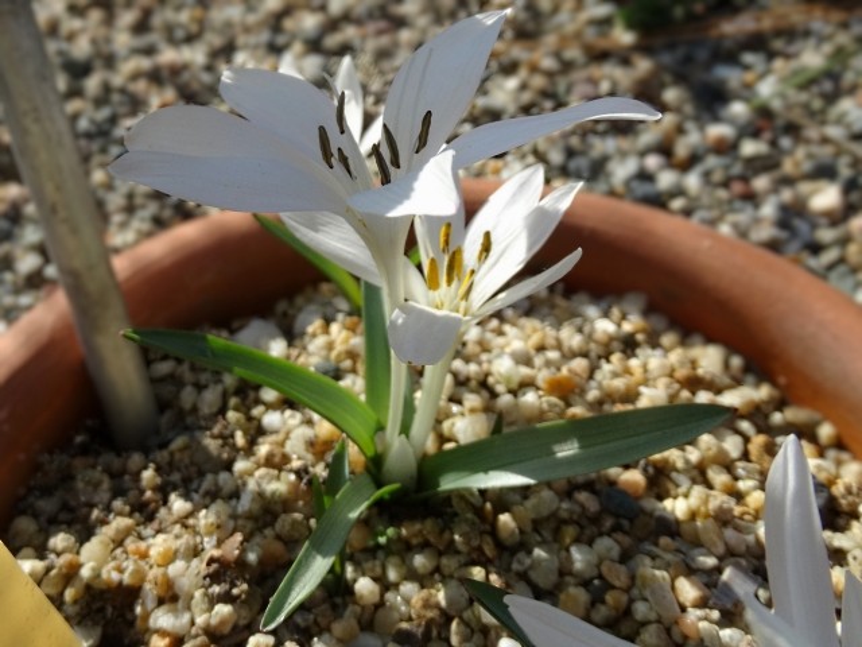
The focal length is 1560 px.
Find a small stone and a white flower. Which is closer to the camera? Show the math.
Small stone: at (659, 593), depth ≈ 18.9 cm
White flower: at (431, 127), depth ≈ 16.8 cm
Compare the depths: 16.8 < 18.9
Answer: white flower
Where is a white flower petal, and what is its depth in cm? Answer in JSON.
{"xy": [222, 162], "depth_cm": 15.8}
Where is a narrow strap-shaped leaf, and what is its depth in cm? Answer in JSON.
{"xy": [567, 448], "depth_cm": 18.5}
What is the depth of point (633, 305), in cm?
22.9
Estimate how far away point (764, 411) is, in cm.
21.7
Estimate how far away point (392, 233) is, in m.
0.165
